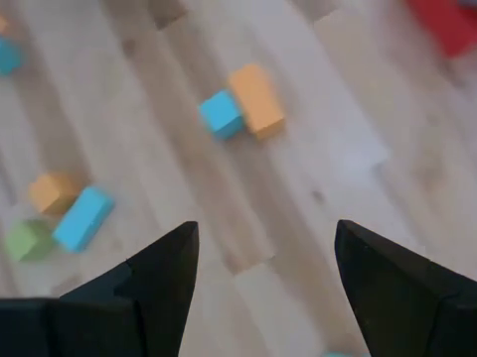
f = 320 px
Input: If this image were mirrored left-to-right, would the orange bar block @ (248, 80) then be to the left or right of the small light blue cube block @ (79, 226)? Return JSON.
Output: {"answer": "left"}
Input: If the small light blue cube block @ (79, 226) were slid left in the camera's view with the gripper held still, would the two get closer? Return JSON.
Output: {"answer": "no"}
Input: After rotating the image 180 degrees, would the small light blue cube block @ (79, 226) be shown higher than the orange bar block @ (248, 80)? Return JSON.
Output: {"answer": "yes"}
